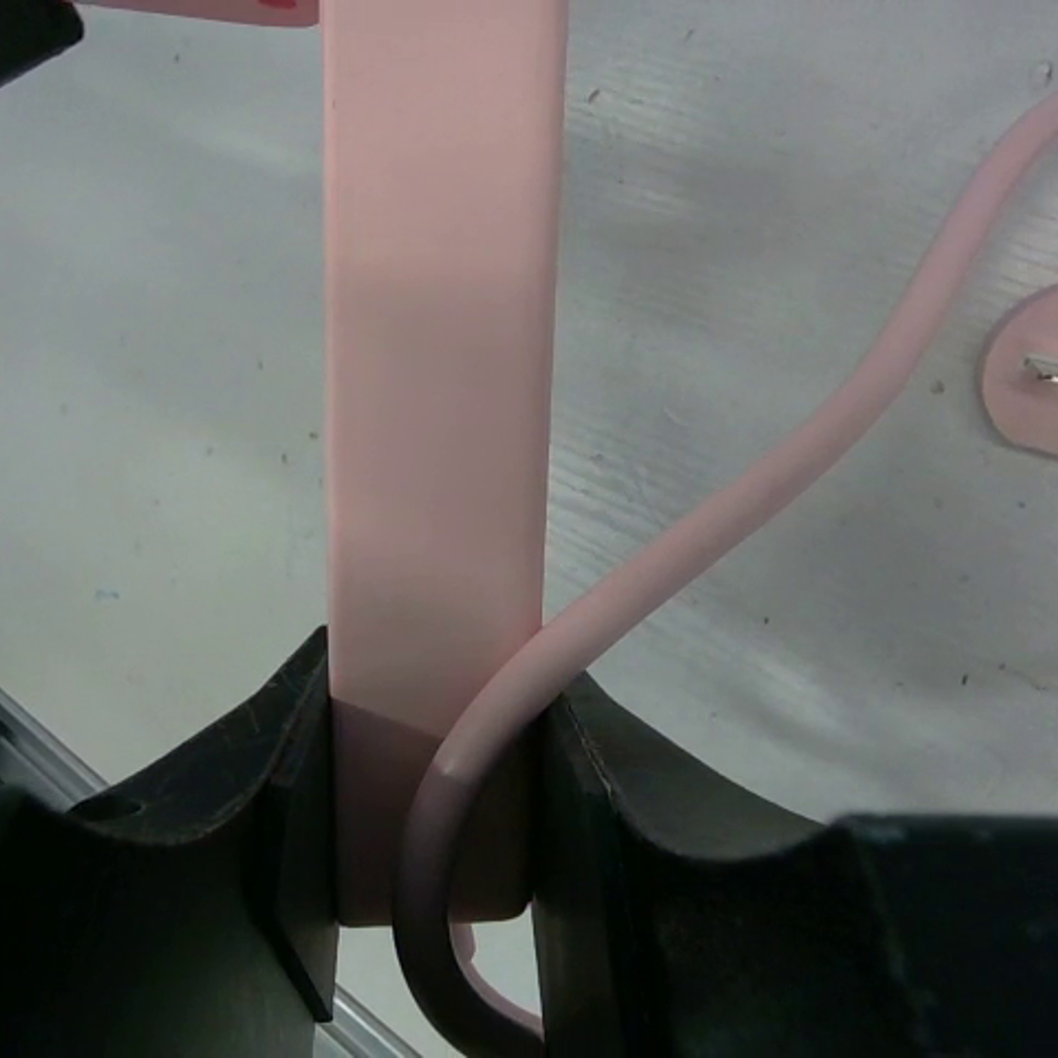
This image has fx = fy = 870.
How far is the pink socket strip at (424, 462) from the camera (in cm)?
10.4
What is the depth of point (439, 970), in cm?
10.8
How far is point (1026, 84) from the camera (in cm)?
18.1
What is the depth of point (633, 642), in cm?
24.3
